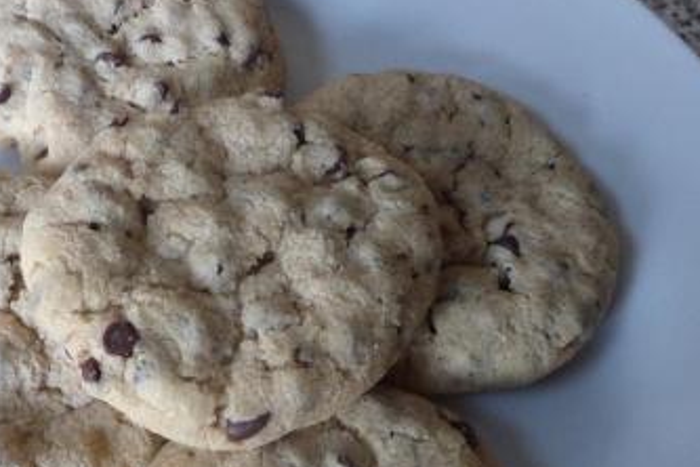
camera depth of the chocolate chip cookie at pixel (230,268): 335 millimeters
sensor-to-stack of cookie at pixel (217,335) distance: 329 millimeters
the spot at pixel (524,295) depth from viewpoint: 361 millimeters
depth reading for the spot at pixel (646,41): 400 millimeters
